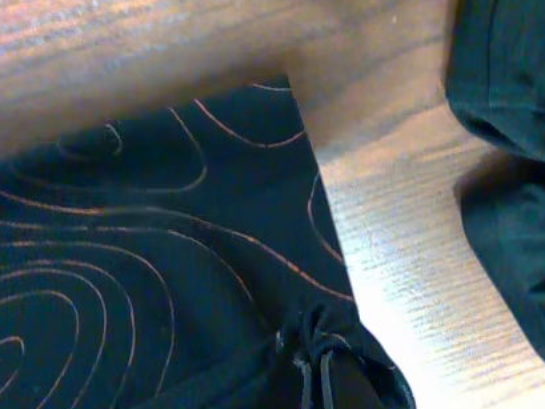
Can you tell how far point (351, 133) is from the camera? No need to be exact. 18 cm
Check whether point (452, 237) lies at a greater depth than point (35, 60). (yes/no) yes
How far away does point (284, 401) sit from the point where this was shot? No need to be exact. 7 cm
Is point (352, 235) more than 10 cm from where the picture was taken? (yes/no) yes
